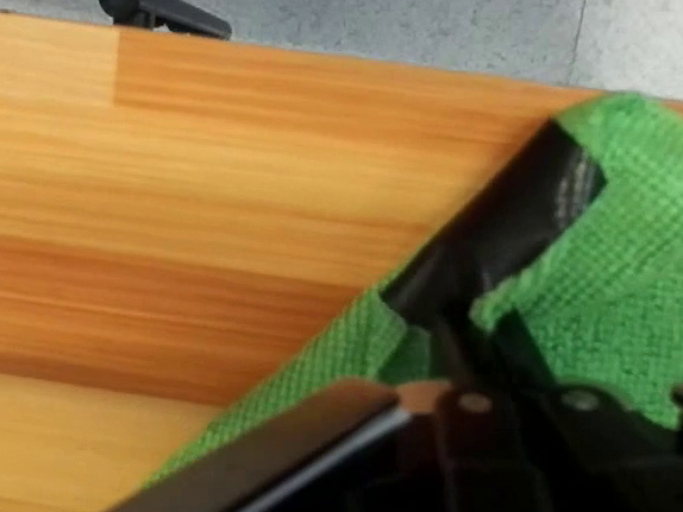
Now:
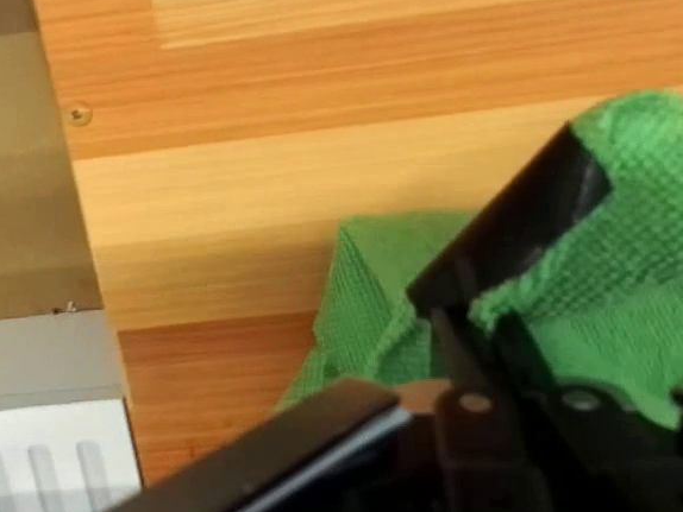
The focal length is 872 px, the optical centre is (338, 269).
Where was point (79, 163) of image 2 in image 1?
out of view
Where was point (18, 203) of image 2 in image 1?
out of view
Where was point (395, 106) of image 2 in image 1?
[91, 367]
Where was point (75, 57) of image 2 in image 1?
out of view
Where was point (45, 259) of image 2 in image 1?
out of view
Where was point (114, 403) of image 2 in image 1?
out of view
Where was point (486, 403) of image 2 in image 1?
on the gripper
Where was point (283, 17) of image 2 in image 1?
out of view
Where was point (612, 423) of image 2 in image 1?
on the gripper
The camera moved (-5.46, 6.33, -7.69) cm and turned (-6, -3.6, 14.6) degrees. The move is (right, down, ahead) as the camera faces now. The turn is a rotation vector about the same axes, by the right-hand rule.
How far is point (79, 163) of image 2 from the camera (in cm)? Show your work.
Match in image 1: out of view, so can't triangulate
Estimated depth ≈ 28.3 cm
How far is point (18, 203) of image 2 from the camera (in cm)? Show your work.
Match in image 1: out of view, so can't triangulate
Estimated depth ≈ 39.2 cm
